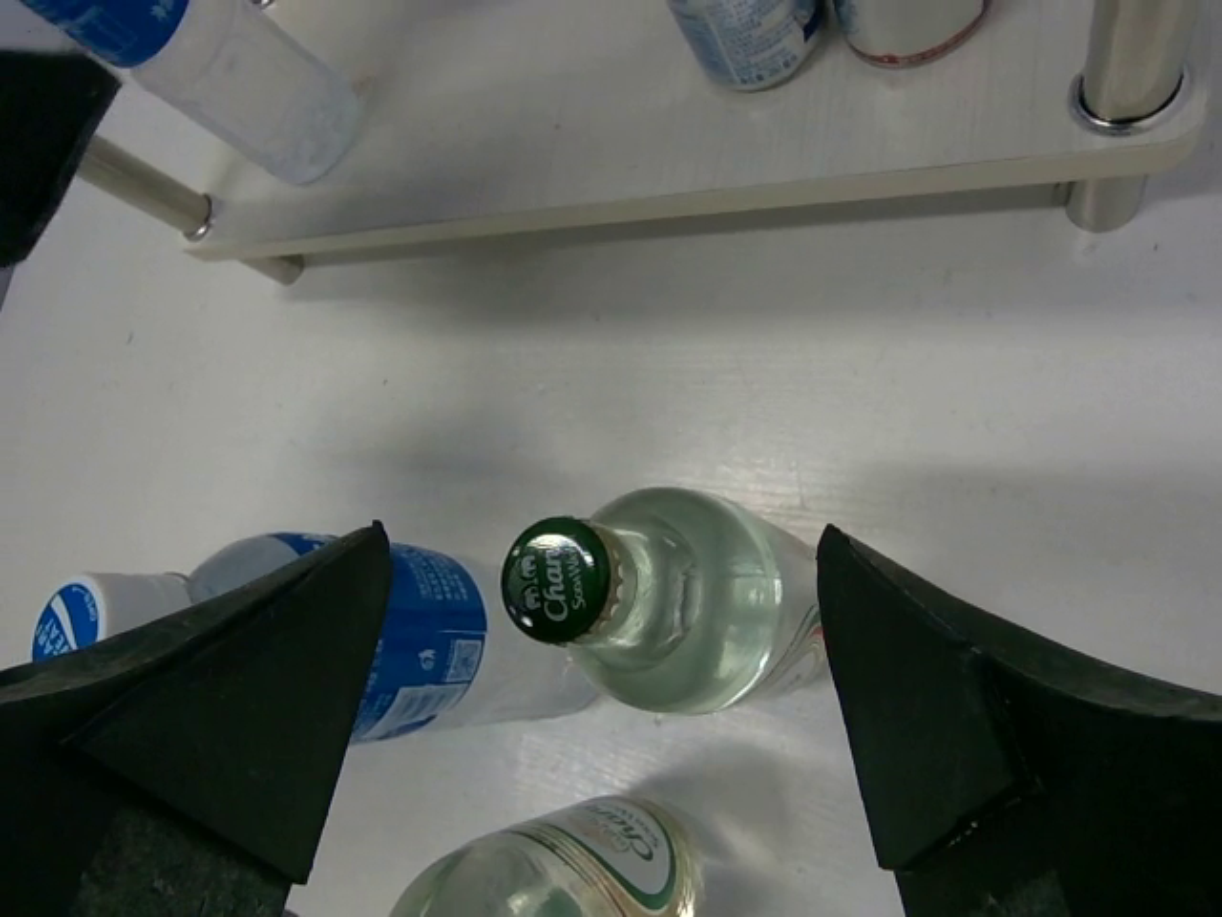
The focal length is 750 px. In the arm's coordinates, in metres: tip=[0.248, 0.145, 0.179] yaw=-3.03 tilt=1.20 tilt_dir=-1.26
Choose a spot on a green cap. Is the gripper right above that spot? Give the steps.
Green cap: pixel (558, 564)
Where the gripper would land: (644, 559)
Gap right in the image ≈ -0.013 m
Gap up in the image ≈ -0.002 m
Image right, in the arm's axes = (cos(yaw), sin(yaw)) = (cos(-3.03), sin(-3.03)) = (-0.994, -0.111)
Image up, in the arm's axes = (-sin(yaw), cos(yaw)) = (0.111, -0.994)
Move = gap right × image right + gap up × image up = -0.013 × (-0.994, -0.111) + (-0.002) × (0.111, -0.994) = (0.013, 0.003) m
Target = tip + move = (0.248, 0.145) + (0.013, 0.003) = (0.261, 0.148) m
Distance to move = √(0.013² + 0.003²) = 0.013 m
Lined up (within 0.02 m)? 0.013 < 0.02, so yes
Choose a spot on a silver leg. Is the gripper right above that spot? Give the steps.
Silver leg: pixel (1131, 77)
Where the gripper would land: (644, 559)
Gap right in the image ≈ 0.118 m
Gap up in the image ≈ 0.136 m
Image right, in the arm's axes = (cos(yaw), sin(yaw)) = (cos(-3.03), sin(-3.03)) = (-0.994, -0.111)
Image up, in the arm's axes = (-sin(yaw), cos(yaw)) = (0.111, -0.994)
Move = gap right × image right + gap up × image up = 0.118 × (-0.994, -0.111) + 0.136 × (0.111, -0.994) = (-0.102, -0.148) m
Target = tip + move = (0.248, 0.145) + (-0.102, -0.148) = (0.146, -0.003) m
Distance to move = √((-0.102)² + (-0.148)²) = 0.180 m
Lined up (within 0.02 m)? 0.180 ≥ 0.02, so no
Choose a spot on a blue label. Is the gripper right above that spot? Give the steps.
Blue label: pixel (125, 33)
Where the gripper would land: (644, 559)
Gap right in the image ≈ -0.222 m
Gap up in the image ≈ 0.226 m
Image right, in the arm's axes = (cos(yaw), sin(yaw)) = (cos(-3.03), sin(-3.03)) = (-0.994, -0.111)
Image up, in the arm's axes = (-sin(yaw), cos(yaw)) = (0.111, -0.994)
Move = gap right × image right + gap up × image up = -0.222 × (-0.994, -0.111) + 0.226 × (0.111, -0.994) = (0.246, -0.200) m
Target = tip + move = (0.248, 0.145) + (0.246, -0.200) = (0.494, -0.055) m
Distance to move = √(0.246² + (-0.200)²) = 0.317 m
Lined up (within 0.02 m)? 0.317 ≥ 0.02, so no
